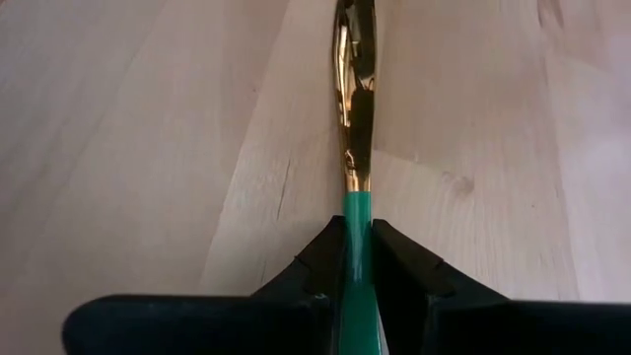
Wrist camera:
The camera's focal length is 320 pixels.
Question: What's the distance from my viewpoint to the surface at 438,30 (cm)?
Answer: The surface at 438,30 sits about 14.9 centimeters away.

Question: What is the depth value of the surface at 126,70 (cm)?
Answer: 10.8 centimeters or so.

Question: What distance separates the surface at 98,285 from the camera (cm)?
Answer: That's 8.5 centimeters.

